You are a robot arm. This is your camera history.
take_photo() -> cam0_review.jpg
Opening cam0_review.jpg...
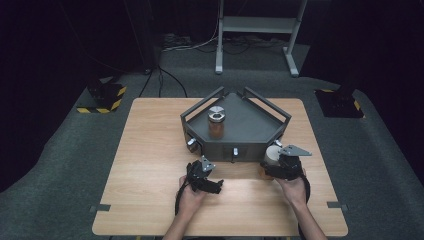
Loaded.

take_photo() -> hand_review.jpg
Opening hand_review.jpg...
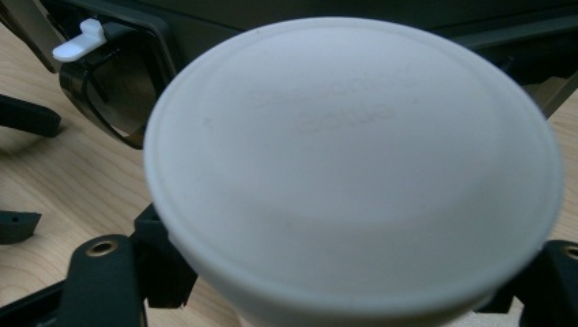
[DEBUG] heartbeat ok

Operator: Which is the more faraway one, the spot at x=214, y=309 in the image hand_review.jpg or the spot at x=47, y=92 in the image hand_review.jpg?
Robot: spot at x=47, y=92 in the image hand_review.jpg
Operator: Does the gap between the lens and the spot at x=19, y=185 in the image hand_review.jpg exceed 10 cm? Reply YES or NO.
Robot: YES
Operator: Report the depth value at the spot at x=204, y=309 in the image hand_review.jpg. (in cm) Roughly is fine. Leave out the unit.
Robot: 11
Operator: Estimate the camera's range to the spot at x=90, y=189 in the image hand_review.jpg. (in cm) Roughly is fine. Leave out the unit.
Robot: 15
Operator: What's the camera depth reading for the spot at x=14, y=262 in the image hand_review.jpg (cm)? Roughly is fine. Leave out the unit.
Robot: 12
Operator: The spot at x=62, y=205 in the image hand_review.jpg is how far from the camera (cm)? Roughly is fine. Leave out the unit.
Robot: 14
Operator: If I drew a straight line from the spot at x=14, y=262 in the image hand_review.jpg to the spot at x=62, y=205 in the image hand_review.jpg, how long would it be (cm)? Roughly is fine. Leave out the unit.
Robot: 3
